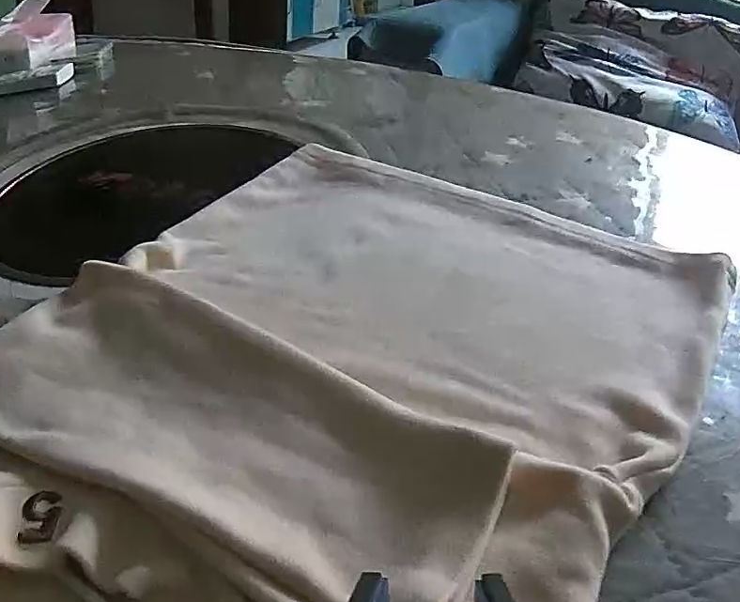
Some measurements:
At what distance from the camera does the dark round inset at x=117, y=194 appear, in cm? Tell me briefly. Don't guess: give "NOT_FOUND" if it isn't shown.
It's roughly 44.0 centimeters from the lens.
